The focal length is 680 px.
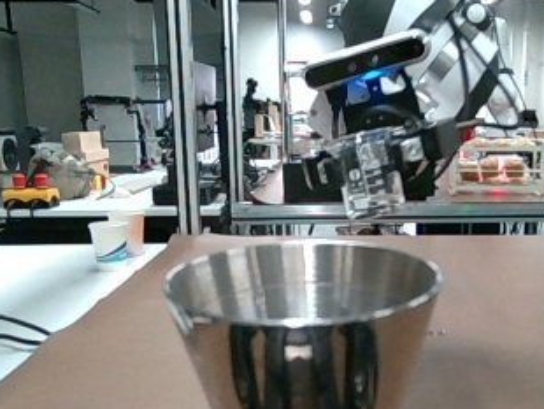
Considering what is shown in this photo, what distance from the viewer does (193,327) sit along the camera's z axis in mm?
112

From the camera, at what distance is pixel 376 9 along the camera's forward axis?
0.636 m

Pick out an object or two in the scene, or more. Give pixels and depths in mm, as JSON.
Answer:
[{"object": "cup", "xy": [300, 357], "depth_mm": 106}]

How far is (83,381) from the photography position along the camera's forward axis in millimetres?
715

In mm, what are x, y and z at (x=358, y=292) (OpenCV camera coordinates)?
(18, 18, 136)

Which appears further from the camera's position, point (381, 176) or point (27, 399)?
point (27, 399)

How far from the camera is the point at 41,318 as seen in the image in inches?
38.51

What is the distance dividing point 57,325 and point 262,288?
2.818ft

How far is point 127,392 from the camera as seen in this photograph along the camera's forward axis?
2.237 ft

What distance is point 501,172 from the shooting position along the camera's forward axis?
7.718ft

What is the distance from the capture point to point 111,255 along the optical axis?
1287 mm

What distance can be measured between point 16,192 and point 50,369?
60.66 inches

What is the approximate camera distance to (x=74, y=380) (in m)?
0.722

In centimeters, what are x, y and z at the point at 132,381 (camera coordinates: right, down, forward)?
(-14.3, 18.4, 70.9)

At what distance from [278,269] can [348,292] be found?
0.61 inches

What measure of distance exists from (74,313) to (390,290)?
922 millimetres
